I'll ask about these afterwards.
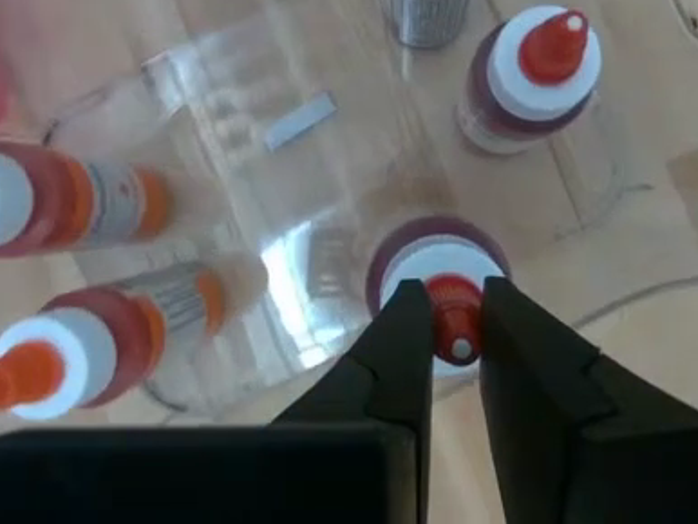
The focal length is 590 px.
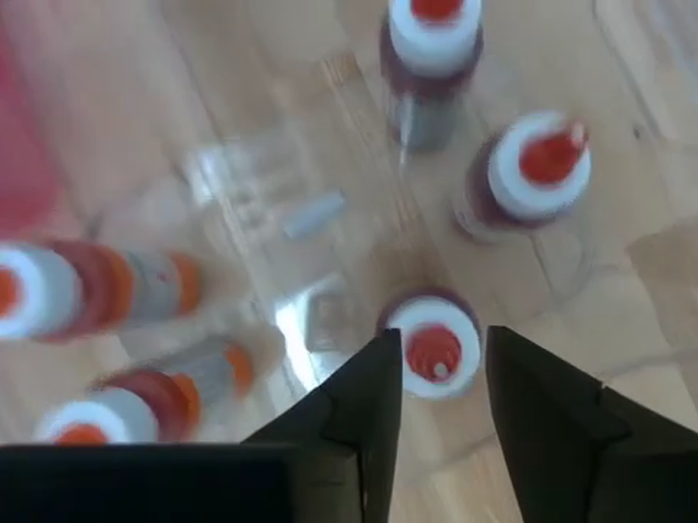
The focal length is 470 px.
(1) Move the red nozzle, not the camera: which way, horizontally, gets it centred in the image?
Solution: Left.
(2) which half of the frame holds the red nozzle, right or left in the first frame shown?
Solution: Right.
